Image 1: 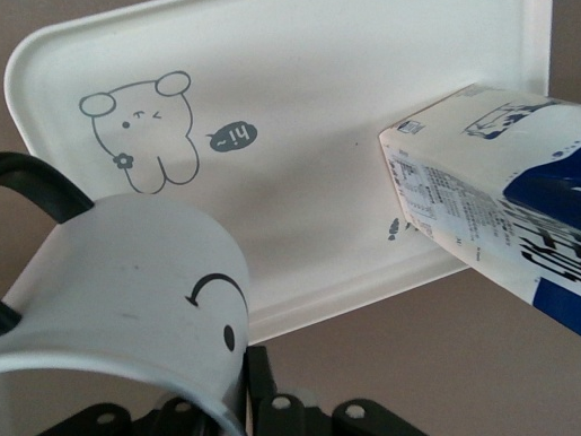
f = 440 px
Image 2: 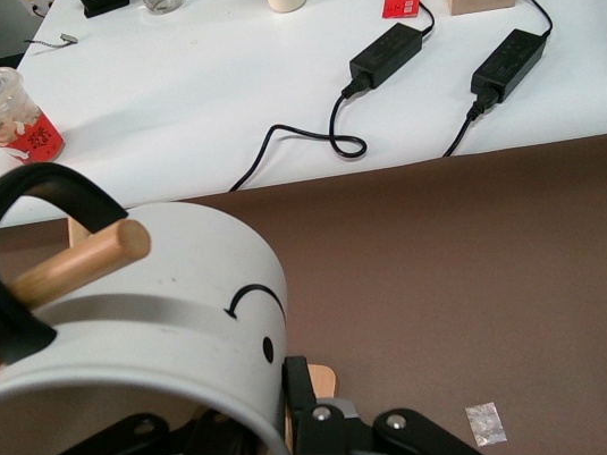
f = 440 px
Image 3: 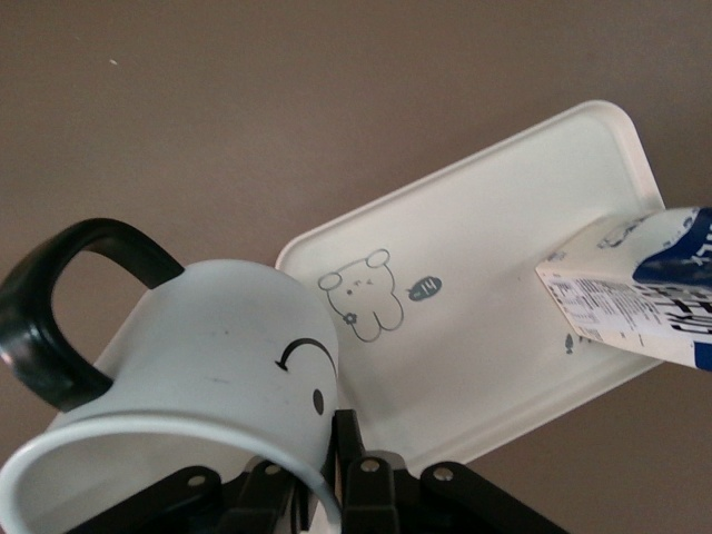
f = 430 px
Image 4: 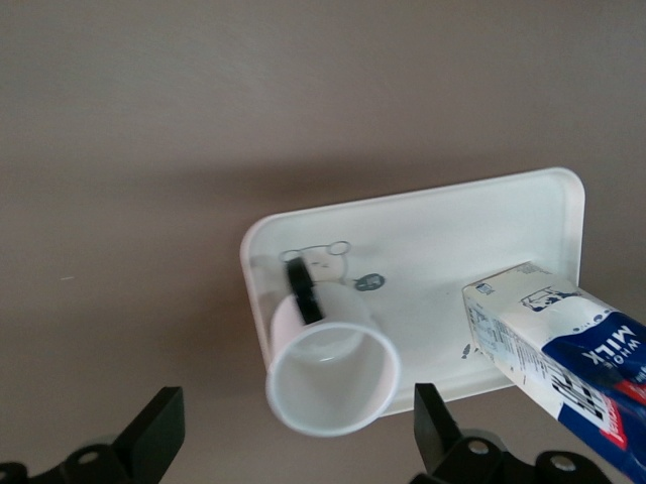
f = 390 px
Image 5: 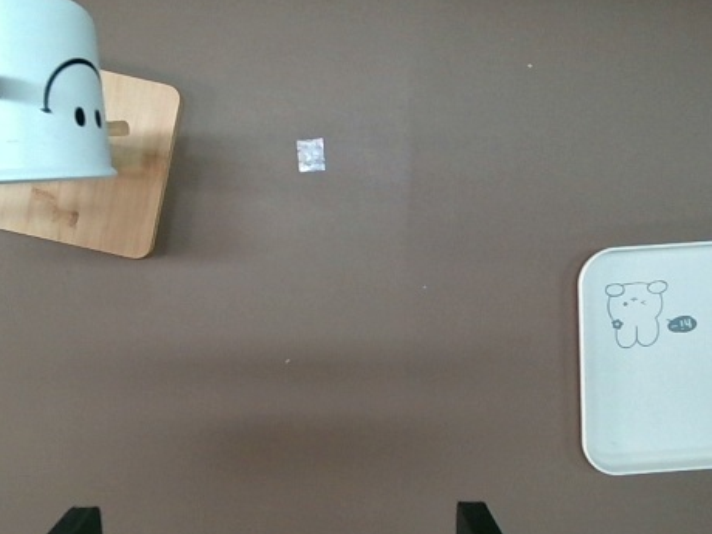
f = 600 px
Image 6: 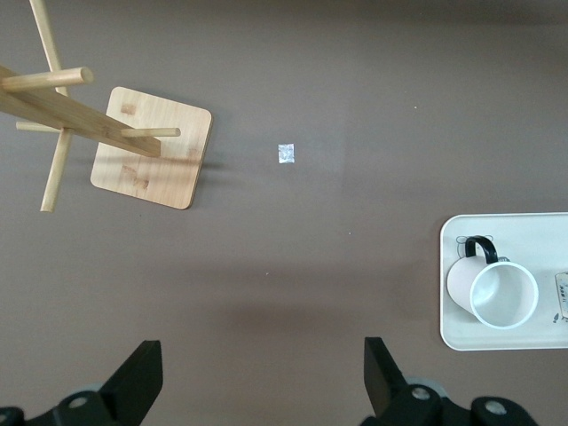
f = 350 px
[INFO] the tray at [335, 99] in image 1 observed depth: 26 cm
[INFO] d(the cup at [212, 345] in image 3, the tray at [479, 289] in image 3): 26 cm
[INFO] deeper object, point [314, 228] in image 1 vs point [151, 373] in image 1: point [314, 228] in image 1
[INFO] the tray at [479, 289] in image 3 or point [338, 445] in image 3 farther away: the tray at [479, 289] in image 3
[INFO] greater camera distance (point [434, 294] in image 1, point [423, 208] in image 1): point [434, 294] in image 1
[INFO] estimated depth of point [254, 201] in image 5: 55 cm
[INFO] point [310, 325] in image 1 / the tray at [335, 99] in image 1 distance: 16 cm
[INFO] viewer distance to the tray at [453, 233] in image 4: 35 cm
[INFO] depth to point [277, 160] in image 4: 31 cm
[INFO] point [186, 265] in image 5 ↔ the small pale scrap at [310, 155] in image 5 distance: 15 cm
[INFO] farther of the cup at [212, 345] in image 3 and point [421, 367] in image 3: point [421, 367] in image 3
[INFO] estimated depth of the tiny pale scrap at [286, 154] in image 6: 54 cm
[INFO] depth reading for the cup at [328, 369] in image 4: 37 cm
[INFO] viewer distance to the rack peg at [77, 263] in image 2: 10 cm
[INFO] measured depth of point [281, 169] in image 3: 33 cm
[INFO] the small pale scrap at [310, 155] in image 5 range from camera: 56 cm
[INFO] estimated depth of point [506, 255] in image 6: 55 cm
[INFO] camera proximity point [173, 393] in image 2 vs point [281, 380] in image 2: point [173, 393] in image 2
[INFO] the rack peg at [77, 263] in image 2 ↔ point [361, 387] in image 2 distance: 33 cm
